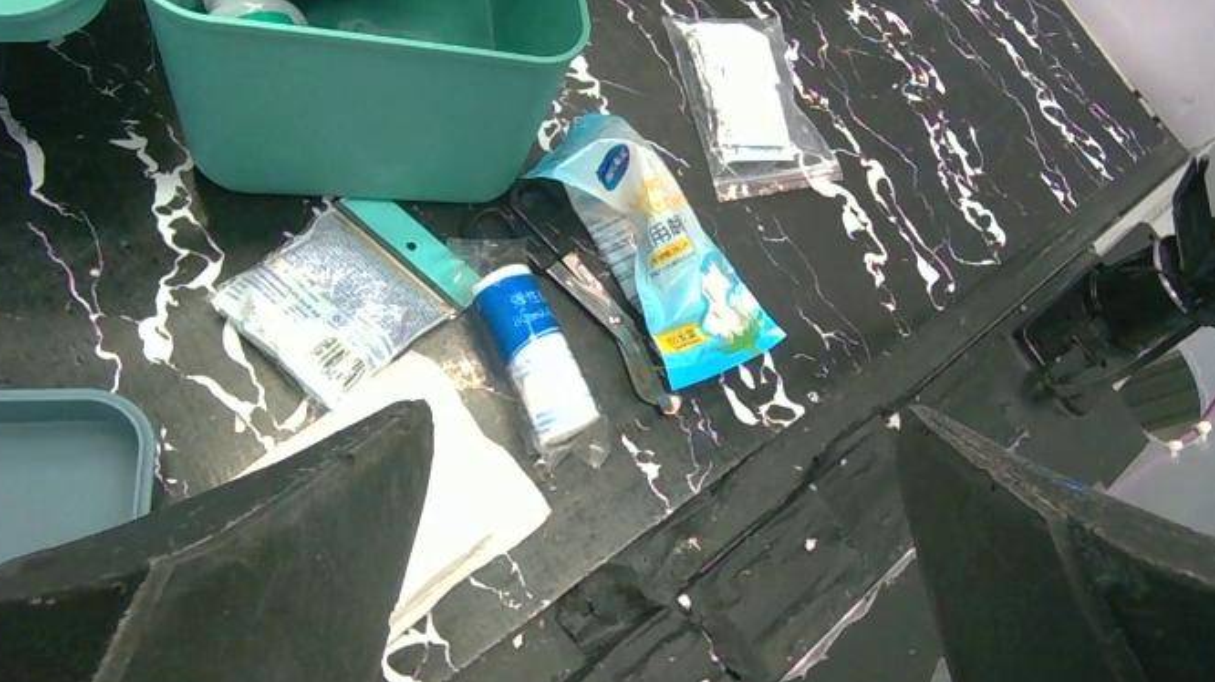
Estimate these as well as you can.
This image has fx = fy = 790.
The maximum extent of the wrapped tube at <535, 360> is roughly 8.6 centimeters.
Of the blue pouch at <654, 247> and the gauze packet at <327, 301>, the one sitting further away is the blue pouch.
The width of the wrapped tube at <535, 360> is 3.3 centimeters.
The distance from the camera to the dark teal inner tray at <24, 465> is 29.1 centimeters.
